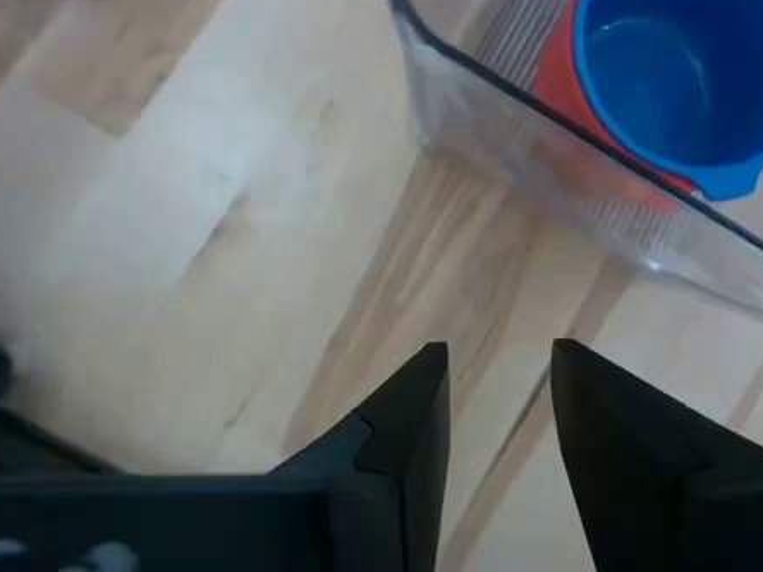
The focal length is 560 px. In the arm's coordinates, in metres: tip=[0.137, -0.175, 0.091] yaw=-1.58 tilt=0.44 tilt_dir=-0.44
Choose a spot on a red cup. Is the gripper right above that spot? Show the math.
Red cup: at (555, 73)
Where the gripper would land: (424, 331)
Error right in the image ~ 0.041 m
Error up in the image ~ 0.089 m
Image right, in the arm's axes = (cos(yaw), sin(yaw)) = (cos(-1.58), sin(-1.58)) = (-0.009, -1.000)
Image up, in the arm's axes = (-sin(yaw), cos(yaw)) = (1.000, -0.009)
Move = error right * image right + error up * image up = 0.041 * (-0.009, -1.000) + 0.089 * (1.000, -0.009) = (0.089, -0.042) m
New position = tip + move = (0.137, -0.175) + (0.089, -0.042) = (0.226, -0.217) m
Distance to move = sqrt(0.089**2 + (-0.042)**2) = 0.098 m
Lined up (within 0.02 m)? 0.098 >= 0.02, so no
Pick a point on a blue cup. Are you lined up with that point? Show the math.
Blue cup: at (688, 71)
Where the gripper would land: (424, 331)
Error right in the image ~ 0.102 m
Error up in the image ~ 0.101 m
Image right, in the arm's axes = (cos(yaw), sin(yaw)) = (cos(-1.58), sin(-1.58)) = (-0.009, -1.000)
Image up, in the arm's axes = (-sin(yaw), cos(yaw)) = (1.000, -0.009)
Move = error right * image right + error up * image up = 0.102 * (-0.009, -1.000) + 0.101 * (1.000, -0.009) = (0.100, -0.103) m
New position = tip + move = (0.137, -0.175) + (0.100, -0.103) = (0.237, -0.278) m
Distance to move = sqrt(0.100**2 + (-0.103)**2) = 0.144 m
Lined up (within 0.02 m)? 0.144 >= 0.02, so no
